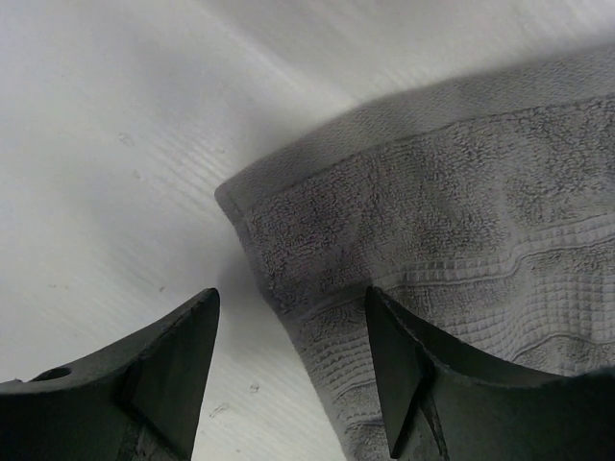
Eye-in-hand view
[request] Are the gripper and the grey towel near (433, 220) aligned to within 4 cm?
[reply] No.
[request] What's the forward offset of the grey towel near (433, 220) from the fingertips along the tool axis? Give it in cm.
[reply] 1.7
